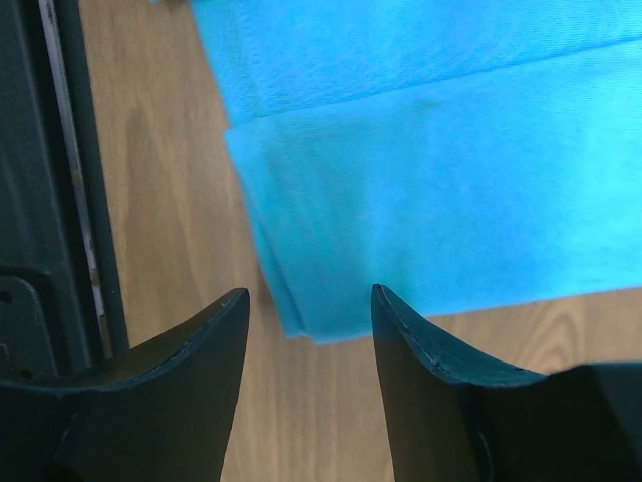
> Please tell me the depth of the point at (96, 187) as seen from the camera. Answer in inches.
6.3 inches
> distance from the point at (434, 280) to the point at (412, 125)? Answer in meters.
0.061 meters
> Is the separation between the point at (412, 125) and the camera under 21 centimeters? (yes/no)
Yes
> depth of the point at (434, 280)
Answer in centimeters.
15.7 centimeters
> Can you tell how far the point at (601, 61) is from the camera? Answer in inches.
4.9 inches
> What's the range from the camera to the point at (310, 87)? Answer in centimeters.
13.6 centimeters
